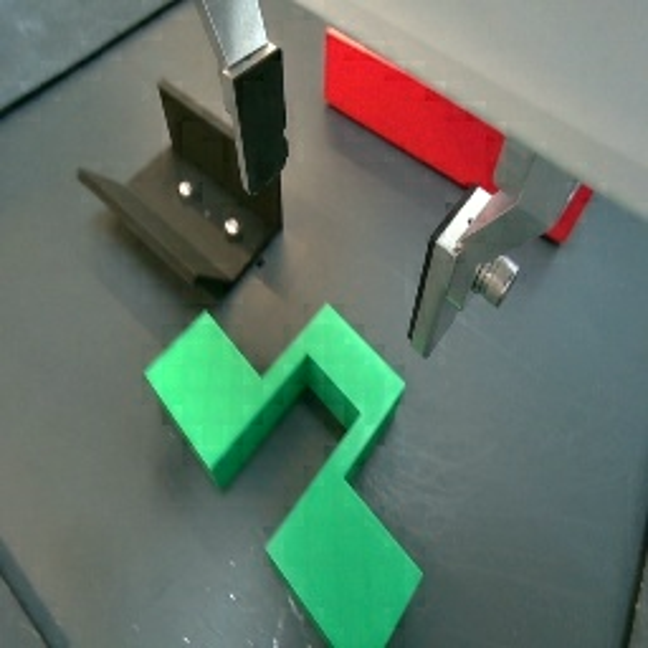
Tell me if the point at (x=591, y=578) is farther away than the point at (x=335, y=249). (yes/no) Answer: no
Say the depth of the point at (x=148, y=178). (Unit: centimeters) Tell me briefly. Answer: I'd say 32.1 cm.
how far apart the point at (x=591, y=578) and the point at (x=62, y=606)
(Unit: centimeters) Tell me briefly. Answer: 27.8 cm or so.
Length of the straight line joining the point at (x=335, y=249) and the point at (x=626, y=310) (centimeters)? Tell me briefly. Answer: Around 21.7 cm, point to point.
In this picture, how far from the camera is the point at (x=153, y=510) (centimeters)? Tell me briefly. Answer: It's roughly 22.0 cm from the lens.
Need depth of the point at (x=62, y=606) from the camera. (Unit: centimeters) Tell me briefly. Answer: Roughly 19.9 cm.
